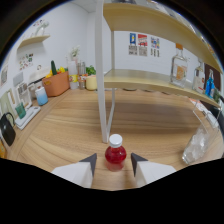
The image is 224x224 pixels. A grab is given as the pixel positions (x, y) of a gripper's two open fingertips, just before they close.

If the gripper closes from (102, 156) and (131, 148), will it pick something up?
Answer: Yes

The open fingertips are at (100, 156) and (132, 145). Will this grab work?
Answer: Yes

